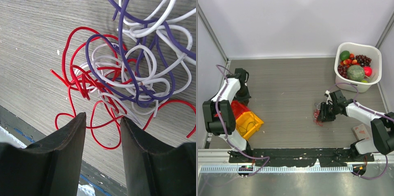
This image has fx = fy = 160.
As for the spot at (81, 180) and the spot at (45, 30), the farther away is the spot at (81, 180).
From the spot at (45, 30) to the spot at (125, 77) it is 10 cm.
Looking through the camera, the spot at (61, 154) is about 7 cm away.
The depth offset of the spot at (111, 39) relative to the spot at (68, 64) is -5 cm.
